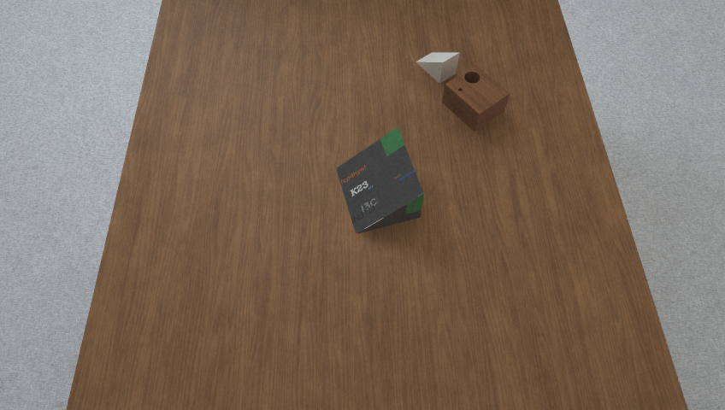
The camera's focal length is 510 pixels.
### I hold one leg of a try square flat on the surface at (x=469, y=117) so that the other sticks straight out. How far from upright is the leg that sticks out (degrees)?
90

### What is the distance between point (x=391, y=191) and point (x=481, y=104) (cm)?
24.1

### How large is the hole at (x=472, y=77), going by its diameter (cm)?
2.9

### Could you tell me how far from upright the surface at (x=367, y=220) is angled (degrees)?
55

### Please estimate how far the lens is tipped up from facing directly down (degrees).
29

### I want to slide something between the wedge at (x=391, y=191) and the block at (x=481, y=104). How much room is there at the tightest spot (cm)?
14.4

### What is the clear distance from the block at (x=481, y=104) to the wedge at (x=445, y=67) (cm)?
3.8

